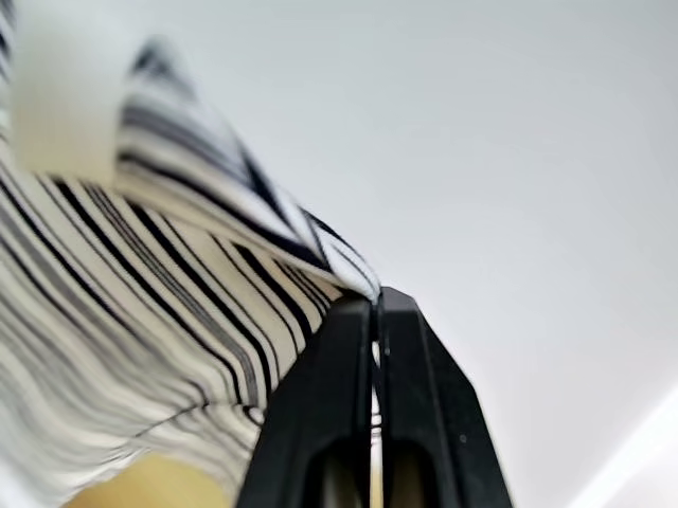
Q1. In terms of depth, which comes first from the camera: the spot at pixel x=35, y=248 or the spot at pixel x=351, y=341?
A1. The spot at pixel x=351, y=341.

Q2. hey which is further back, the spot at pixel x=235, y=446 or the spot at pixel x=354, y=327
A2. The spot at pixel x=235, y=446.

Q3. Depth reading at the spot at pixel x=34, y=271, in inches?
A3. Approximately 5.5 inches.

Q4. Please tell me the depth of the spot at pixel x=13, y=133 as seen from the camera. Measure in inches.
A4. Approximately 5.2 inches.

